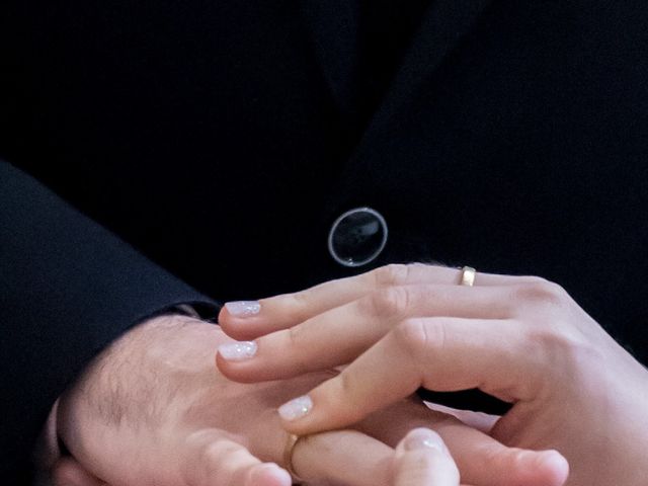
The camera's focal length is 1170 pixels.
how far away is the round button at pixel (x=357, y=237) from the camera in this shot
Use millimeters. A rough figure will do. Just the number. 364
how far away is the spot at (x=211, y=210) from the camera in this shot
Use millimeters. A rough figure will do. Just the number. 386
how far away is the spot at (x=587, y=82) from the camera in this shot
Use millimeters. A rough figure will do. Just the number. 372
how far away is the spot at (x=84, y=184) from the camera in this shot
Use millimeters. A rough figure will do. Just the number. 393
how far away is the spot at (x=160, y=168) from the camera in this shot
Use millimeters. A rough figure will do. Just the number. 381
distance from the spot at (x=211, y=210) to the round button at pixel (x=357, y=237), in millimeters? A rough figure will do. Just the number. 53
